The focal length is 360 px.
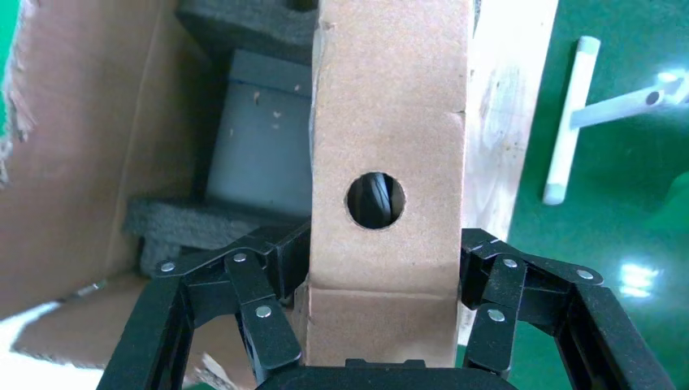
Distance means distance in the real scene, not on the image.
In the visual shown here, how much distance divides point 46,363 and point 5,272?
0.077m

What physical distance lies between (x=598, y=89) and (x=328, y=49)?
1.370 metres

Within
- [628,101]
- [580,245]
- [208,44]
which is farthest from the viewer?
[580,245]

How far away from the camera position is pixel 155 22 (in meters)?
0.370

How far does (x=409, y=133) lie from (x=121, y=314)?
33.0 centimetres

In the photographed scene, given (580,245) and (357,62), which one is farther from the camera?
(580,245)

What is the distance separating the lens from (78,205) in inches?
12.54

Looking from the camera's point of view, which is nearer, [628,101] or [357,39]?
[357,39]

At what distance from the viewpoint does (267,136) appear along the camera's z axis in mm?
498

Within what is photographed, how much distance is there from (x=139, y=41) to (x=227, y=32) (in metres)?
0.101

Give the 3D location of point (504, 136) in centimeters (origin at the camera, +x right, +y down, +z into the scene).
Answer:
(48.6, -19.3, 108.6)

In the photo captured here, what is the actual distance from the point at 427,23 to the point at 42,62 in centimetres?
28.8

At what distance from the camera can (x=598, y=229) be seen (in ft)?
3.914

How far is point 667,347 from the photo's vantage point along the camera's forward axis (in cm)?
126.0

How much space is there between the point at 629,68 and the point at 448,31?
142.9 cm

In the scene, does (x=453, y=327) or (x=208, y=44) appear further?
(x=208, y=44)

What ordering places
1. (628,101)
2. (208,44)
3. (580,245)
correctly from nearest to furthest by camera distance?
(208,44) < (628,101) < (580,245)

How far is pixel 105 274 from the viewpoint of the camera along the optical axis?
0.375m

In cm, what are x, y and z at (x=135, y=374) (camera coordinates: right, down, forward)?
(-4.2, 3.5, 7.0)

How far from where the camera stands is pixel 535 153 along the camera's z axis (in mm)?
1149

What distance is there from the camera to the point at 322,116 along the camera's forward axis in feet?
0.374

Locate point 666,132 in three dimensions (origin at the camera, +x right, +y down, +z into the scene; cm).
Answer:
(106.6, -22.0, 117.0)

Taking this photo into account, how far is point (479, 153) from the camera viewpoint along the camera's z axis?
1.078m
